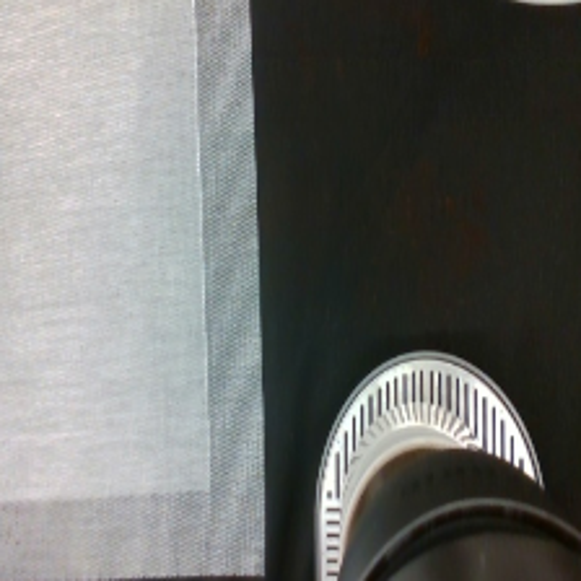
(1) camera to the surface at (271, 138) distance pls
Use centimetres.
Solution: That's 46cm.
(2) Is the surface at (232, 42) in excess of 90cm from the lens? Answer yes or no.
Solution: No
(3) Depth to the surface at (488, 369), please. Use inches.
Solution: Approximately 17in.
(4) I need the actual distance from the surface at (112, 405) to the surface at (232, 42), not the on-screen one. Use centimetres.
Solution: Just about 20cm.
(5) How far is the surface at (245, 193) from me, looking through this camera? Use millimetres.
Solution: The surface at (245, 193) sits about 467mm away.
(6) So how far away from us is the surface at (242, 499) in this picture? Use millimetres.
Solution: About 465mm.
